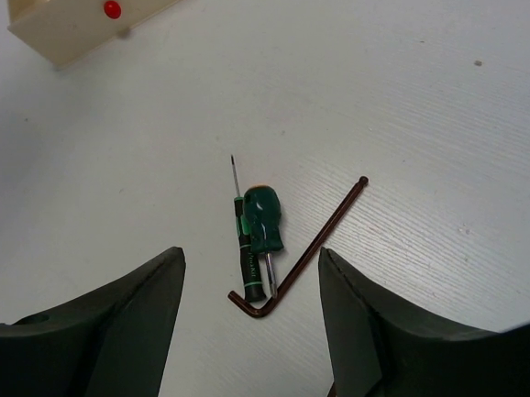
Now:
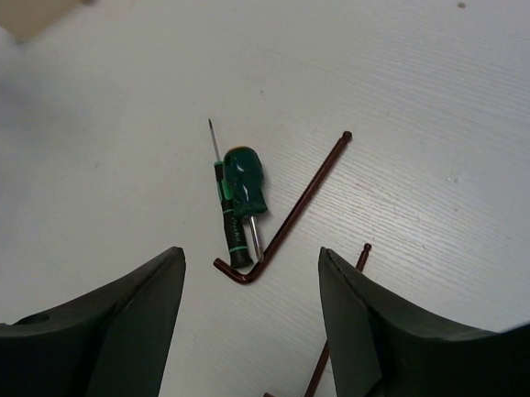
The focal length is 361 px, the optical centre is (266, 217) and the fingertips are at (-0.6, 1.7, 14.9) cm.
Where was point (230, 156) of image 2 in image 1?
[250, 194]
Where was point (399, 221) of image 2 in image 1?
[410, 267]
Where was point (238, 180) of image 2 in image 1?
[257, 218]
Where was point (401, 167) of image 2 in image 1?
[414, 214]
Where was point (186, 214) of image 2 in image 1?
[204, 245]
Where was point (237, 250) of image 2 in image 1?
[252, 285]
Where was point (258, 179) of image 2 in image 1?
[276, 217]
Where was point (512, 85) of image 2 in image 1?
[525, 143]
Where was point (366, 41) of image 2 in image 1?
[385, 91]
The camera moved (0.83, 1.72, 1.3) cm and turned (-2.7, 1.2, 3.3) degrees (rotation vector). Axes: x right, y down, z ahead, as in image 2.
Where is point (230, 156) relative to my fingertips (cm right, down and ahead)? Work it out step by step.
Match in image 1: (250, 194)
Lens distortion: small
With the camera's turn undone = (250, 194) rotated by (2.7, -1.2, -3.3) degrees = (241, 178)
Parallax in y = 178 − 156 = 22 px
Pixels from centre = 178 − 217 = -39 px
Depth = (focal length × move down − pixels from centre × move ahead) / parallax = (361 × 1.72 − (-39) × 1.3) / 22 = (620.92 − (-50.7)) / 22 = 671.62 / 22 = 30.5 cm
Right of the camera = (x − centre x) × depth / focal length = (230 − 266) × 30.5 / 361 = -3.0 cm
Down from the camera = (y − centre y) × depth / focal length = (156 − 217) × 30.5 / 361 = -5.2 cm
Offset = (right, down, depth) − fingertips = (-3.0, -5.2, 30.5) − (-0.6, 1.7, 14.9) = (-2.4, -6.9, 15.6) cm
If I closed now, would that point be between the fingertips? no
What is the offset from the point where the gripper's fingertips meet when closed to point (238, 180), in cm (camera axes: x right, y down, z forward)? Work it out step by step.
Match in image 1: (257, 218)
Lens distortion: small
With the camera's turn undone = (257, 218) rotated by (2.7, -1.2, -3.3) degrees = (249, 202)
Parallax in y = 202 − 180 = 22 px
Pixels from centre = 202 − 217 = -15 px
Depth = (focal length × move down − pixels from centre × move ahead) / parallax = (361 × 1.72 − (-15) × 1.3) / 22 = (620.92 − (-19.5)) / 22 = 640.42 / 22 = 29.1 cm
Right of the camera = (x − centre x) × depth / focal length = (238 − 266) × 29.1 / 361 = -2.3 cm
Down from the camera = (y − centre y) × depth / focal length = (180 − 217) × 29.1 / 361 = -3.0 cm
Offset = (right, down, depth) − fingertips = (-2.3, -3.0, 29.1) − (-0.6, 1.7, 14.9) = (-1.7, -4.7, 14.2) cm
If I closed now, would that point be between the fingertips? no
